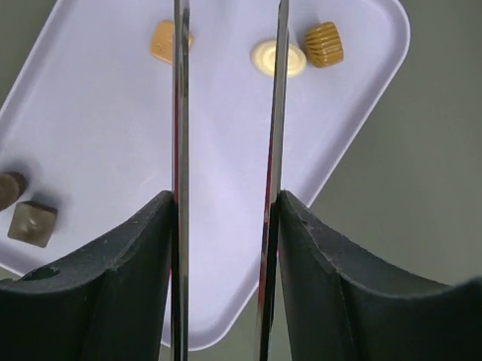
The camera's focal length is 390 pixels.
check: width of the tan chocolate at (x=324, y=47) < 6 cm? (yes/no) Yes
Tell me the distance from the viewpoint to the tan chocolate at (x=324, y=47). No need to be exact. The tan chocolate at (x=324, y=47) appears at a camera distance of 26 cm.
